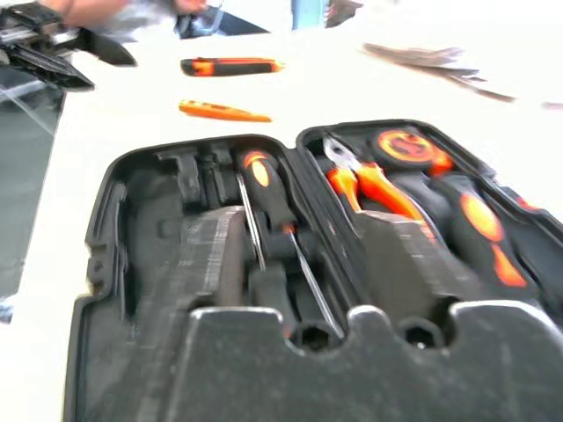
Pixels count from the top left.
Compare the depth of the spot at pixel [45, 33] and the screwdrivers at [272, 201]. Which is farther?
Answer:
The spot at pixel [45, 33].
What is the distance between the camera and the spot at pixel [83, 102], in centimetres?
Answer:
40.4 cm.
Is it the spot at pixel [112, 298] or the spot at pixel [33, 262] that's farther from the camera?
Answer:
The spot at pixel [33, 262].
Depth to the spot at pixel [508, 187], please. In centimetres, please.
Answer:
23.7 cm.
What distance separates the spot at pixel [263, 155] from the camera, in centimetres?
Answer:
27.2 cm.
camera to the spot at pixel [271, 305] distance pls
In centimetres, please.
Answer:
17.4 cm.
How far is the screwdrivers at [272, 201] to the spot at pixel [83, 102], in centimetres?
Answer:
30.7 cm.
